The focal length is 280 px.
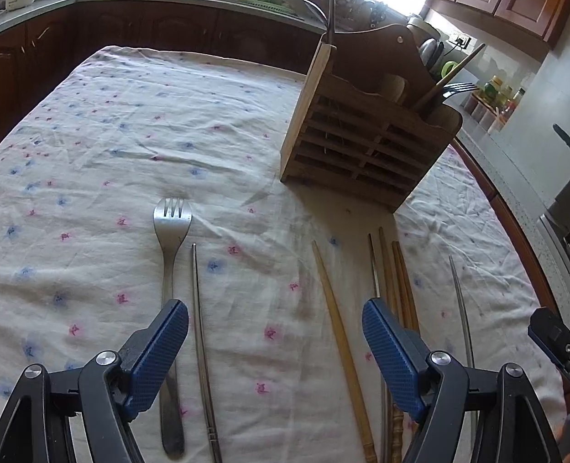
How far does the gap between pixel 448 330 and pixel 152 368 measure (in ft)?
0.832

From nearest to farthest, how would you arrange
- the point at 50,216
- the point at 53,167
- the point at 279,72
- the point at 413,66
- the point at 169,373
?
the point at 169,373
the point at 50,216
the point at 53,167
the point at 413,66
the point at 279,72

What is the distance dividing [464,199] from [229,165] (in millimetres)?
403

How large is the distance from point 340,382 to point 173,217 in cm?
16.2

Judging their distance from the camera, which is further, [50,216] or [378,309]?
[50,216]

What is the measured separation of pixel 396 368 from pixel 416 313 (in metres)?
0.168

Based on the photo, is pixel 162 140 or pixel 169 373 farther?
pixel 162 140

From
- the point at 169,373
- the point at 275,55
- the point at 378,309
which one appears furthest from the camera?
the point at 275,55

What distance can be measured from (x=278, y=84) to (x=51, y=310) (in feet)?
1.485

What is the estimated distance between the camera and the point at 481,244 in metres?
0.347

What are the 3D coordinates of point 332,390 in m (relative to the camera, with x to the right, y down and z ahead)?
(0.032, 0.103, 0.160)

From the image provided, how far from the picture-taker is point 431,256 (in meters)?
0.285

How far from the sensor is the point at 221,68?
41.9 cm

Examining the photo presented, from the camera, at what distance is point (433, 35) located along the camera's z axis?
1131mm

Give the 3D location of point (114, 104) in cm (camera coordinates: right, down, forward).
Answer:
(-20.4, -15.4, 26.9)

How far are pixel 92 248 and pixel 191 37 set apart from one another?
1188 millimetres

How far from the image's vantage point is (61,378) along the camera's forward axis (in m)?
0.057

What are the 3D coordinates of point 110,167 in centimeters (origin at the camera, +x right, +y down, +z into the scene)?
(-15.3, -5.7, 21.0)

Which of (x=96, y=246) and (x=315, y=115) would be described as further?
(x=315, y=115)

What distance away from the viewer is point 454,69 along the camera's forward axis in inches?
9.11

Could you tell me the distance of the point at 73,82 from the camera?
0.276 m

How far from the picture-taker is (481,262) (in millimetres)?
318

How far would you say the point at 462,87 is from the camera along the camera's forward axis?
0.228 meters
